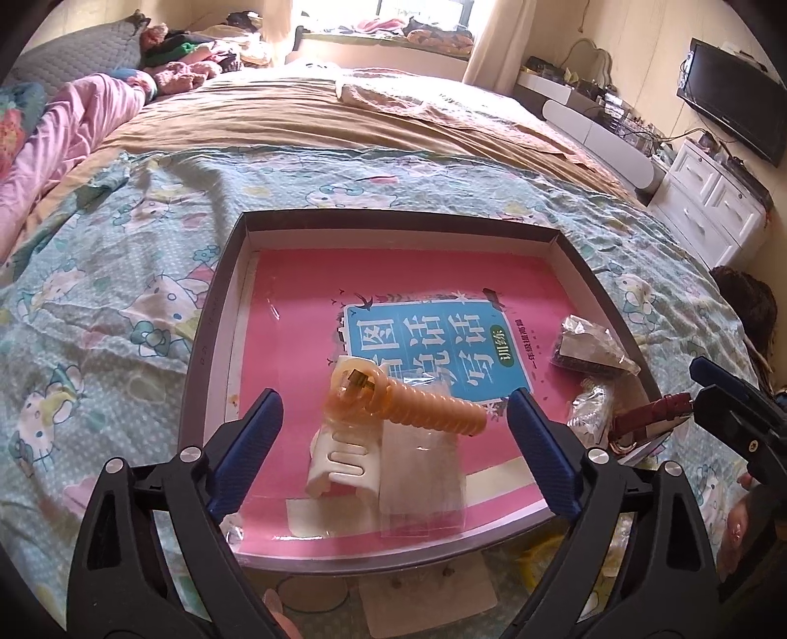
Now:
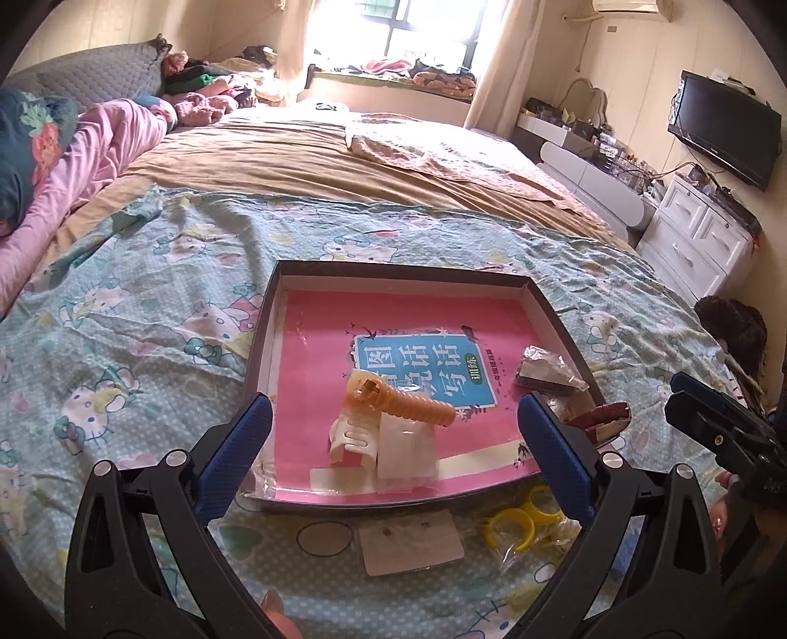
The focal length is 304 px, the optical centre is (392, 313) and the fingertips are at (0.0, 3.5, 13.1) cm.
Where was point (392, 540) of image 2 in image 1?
[404, 593]
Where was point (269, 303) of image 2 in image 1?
[229, 267]
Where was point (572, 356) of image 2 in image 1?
[616, 328]
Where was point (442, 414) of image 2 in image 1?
[469, 419]
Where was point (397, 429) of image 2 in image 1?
[406, 443]
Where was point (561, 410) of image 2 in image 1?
[610, 400]
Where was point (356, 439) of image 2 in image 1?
[346, 464]
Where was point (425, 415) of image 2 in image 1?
[445, 421]
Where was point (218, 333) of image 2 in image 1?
[168, 312]
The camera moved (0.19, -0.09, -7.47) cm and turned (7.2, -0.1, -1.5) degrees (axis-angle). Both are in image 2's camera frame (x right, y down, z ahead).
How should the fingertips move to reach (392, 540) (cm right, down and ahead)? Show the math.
In image 1: (404, 593)
Lens distortion: too large to triangulate
Depth by eye ≈ 15.5 cm
Right of the camera ≈ 0.0 cm
Down from the camera ≈ 14.6 cm
From the fingertips = (right, down, depth) − fingertips = (0.0, 14.6, 15.5) − (0.0, 3.5, 13.1) = (0.0, 11.1, 2.4) cm
Would the fingertips close on that exact spot? no
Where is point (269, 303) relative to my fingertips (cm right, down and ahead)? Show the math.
In image 1: (229, 267)
Lens distortion: too large to triangulate
Depth by eye ≈ 25.8 cm
Right of the camera ≈ -11.1 cm
Down from the camera ≈ -0.9 cm
From the fingertips = (right, down, depth) − fingertips = (-11.1, -0.9, 25.8) − (0.0, 3.5, 13.1) = (-11.1, -4.4, 12.7) cm
Would the fingertips close on that exact spot? no
